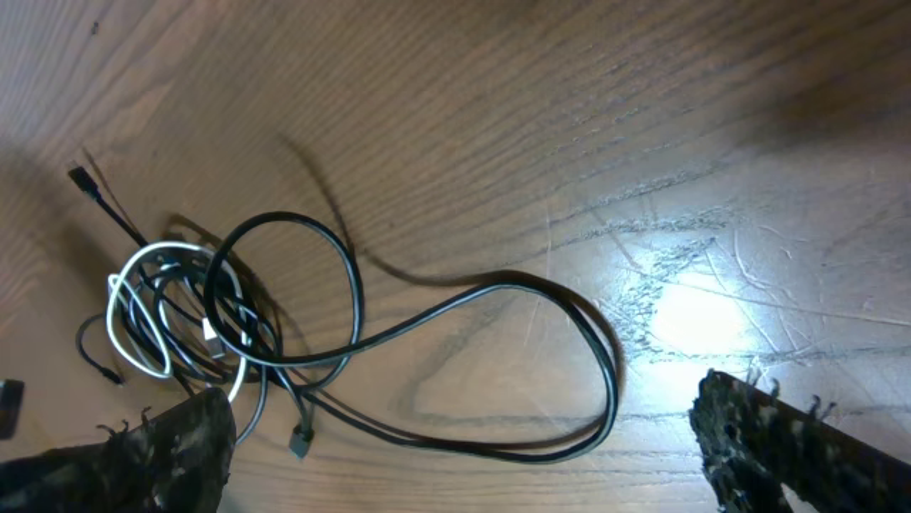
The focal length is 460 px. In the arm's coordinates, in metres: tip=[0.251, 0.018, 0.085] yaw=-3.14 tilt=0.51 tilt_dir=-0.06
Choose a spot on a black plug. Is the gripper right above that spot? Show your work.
Black plug: at (302, 436)
Going straight down, the gripper lands at: (578, 259)
Offset right in the picture ~ -0.177 m
Offset up in the picture ~ -0.176 m
Picture right, in the arm's axes = (cos(yaw), sin(yaw)) = (cos(-3.14), sin(-3.14)) = (-1.000, -0.002)
Picture up, in the arm's axes = (-sin(yaw), cos(yaw)) = (0.002, -1.000)
Move = offset right * picture right + offset up * picture up = -0.177 * (-1.000, -0.002) + (-0.176) * (0.002, -1.000) = (0.177, 0.176) m
Target = tip + move = (0.251, 0.018) + (0.177, 0.176) = (0.428, 0.194) m
Length of the move = sqrt(0.177**2 + 0.176**2) = 0.250 m
Lined up (within 0.02 m)? 0.250 >= 0.02, so no
